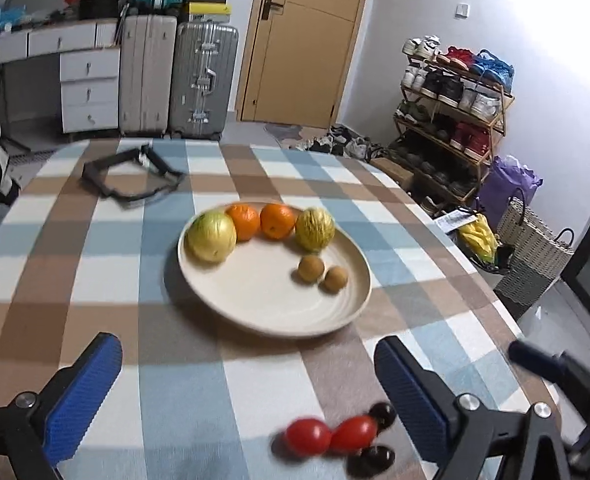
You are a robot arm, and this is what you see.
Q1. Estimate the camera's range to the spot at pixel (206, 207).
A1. 38.0 cm.

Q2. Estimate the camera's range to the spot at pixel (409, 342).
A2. 28.4 cm.

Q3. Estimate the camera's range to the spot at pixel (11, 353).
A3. 14.8 cm.

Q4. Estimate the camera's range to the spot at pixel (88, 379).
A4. 7.2 cm.

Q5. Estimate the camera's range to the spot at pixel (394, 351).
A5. 9.9 cm.

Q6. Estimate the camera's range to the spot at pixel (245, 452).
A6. 16.5 cm.

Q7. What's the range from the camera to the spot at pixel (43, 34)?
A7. 86.0 cm.

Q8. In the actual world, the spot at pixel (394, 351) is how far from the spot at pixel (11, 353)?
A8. 26.6 cm.

